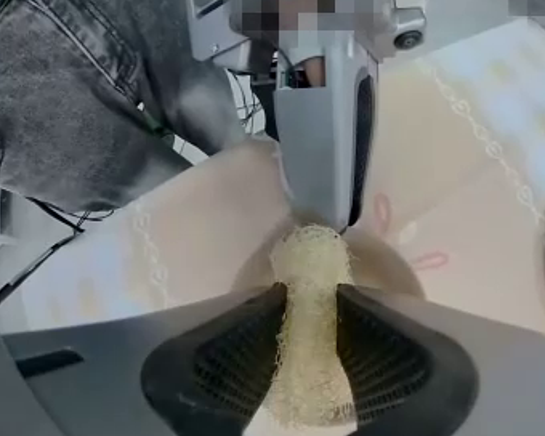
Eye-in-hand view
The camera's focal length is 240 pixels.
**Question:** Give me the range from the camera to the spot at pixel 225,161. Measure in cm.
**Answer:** 21.0

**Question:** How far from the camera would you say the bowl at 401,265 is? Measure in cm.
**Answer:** 17.1

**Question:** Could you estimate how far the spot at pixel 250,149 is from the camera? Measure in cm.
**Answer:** 20.7

